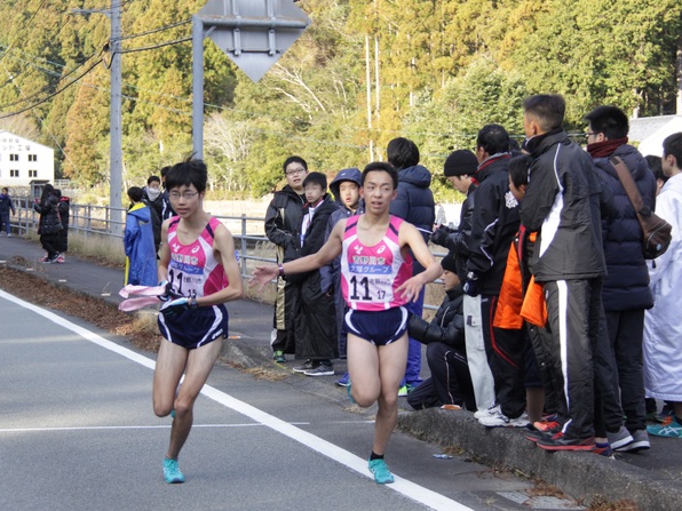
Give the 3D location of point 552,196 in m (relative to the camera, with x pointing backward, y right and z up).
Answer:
(-6.26, 1.17, 0.33)

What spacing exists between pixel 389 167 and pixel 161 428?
2.80m

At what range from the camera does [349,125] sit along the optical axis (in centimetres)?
7269

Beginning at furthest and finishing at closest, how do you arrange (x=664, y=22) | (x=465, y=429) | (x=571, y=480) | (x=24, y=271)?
(x=664, y=22) → (x=24, y=271) → (x=465, y=429) → (x=571, y=480)

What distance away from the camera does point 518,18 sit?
61520 millimetres

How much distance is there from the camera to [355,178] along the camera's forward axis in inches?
365

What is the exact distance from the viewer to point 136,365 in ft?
37.0

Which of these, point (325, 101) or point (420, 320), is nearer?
point (420, 320)

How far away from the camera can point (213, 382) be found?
1031cm

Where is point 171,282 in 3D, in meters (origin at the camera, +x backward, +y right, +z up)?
(-6.89, -1.04, -0.17)

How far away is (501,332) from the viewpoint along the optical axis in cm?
691

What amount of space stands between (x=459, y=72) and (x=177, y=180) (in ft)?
194

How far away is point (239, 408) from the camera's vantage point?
901 cm

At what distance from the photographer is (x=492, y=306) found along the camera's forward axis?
699 cm

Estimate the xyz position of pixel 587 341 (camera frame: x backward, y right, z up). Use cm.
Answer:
(-627, 137, -48)

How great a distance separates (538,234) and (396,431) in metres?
2.33

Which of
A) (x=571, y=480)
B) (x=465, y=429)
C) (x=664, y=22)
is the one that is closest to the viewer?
(x=571, y=480)

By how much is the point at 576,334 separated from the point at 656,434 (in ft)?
5.80

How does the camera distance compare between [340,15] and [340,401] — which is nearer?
[340,401]

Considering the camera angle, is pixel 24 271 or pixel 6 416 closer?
pixel 6 416

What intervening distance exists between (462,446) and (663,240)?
185 cm

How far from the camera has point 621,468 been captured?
601 centimetres

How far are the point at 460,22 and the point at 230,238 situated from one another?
58726 mm
